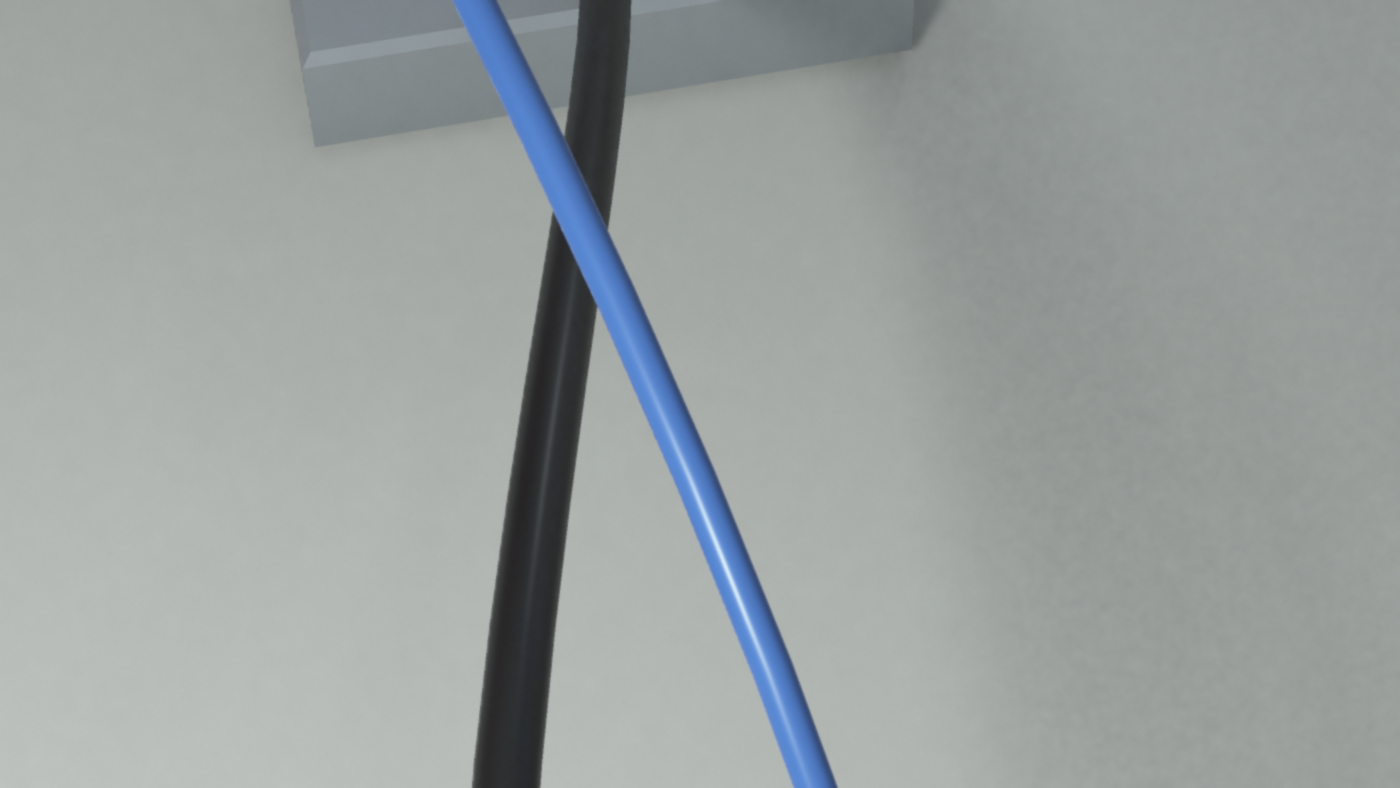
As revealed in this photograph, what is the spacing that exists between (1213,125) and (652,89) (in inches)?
4.19

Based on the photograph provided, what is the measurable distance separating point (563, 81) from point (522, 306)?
0.045 meters

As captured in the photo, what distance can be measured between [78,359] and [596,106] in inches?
6.44

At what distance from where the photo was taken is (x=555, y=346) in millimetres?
619

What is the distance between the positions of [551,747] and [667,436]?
0.696 feet

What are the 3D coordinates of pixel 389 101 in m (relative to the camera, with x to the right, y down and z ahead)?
(-0.058, -0.055, 0.821)

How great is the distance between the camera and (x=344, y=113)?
32.35 inches

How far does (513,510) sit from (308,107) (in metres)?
0.246

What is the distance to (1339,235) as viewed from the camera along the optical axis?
32.21 inches

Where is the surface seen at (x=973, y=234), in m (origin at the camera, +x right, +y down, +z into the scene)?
(0.051, -0.030, 0.819)

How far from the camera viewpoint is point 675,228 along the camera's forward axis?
821 mm

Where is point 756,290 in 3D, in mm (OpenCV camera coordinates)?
(10, -19, 814)

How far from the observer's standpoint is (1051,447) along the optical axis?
796 mm

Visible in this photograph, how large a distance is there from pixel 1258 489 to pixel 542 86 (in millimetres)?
155

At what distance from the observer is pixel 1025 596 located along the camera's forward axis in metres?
0.780

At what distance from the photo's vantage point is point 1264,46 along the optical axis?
0.841 m

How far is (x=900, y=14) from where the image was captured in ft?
2.717

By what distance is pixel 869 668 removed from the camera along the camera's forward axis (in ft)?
2.536
